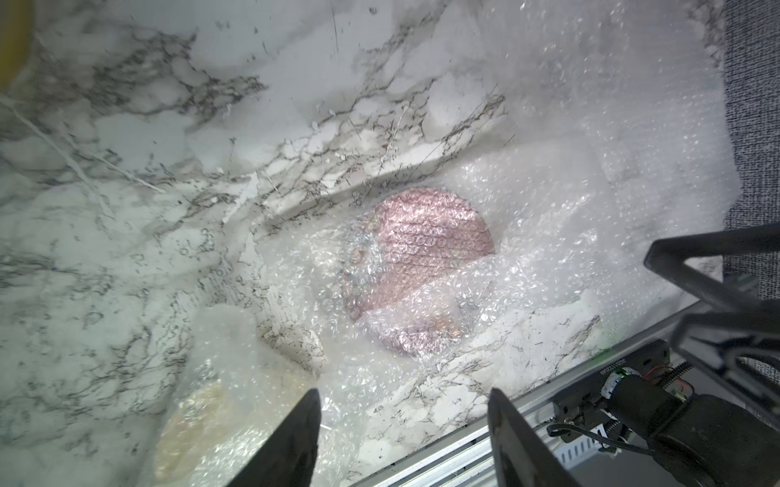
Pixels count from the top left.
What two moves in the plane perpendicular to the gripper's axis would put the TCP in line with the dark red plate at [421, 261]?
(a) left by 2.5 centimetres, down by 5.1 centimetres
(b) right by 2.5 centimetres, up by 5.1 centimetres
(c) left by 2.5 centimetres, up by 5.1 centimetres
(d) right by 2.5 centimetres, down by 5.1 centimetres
d
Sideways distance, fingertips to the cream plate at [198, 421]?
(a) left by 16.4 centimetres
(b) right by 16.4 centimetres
a
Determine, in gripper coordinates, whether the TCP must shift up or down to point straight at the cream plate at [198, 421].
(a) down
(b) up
a
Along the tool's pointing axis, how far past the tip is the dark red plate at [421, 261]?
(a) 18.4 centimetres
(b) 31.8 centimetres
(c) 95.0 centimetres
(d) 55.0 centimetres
a
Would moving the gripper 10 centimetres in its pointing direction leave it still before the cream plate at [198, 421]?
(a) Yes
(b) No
b
